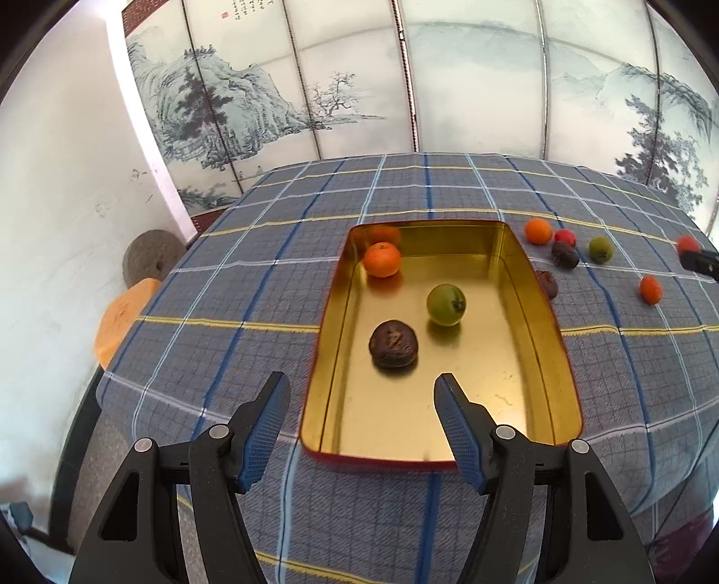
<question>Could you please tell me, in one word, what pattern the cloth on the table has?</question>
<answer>Plaid</answer>
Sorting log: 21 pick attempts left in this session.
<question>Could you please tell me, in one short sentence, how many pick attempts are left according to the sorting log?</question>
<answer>There are 21 pick attempts left.</answer>
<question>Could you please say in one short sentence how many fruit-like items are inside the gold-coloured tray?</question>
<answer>There are three fruit-like items inside the tray.</answer>
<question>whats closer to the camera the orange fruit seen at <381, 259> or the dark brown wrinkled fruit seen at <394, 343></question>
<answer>dark brown wrinkled fruit</answer>
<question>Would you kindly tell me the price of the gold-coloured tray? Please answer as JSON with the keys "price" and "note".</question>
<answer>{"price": null, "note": "The price of the tray can't be told from the photo."}</answer>
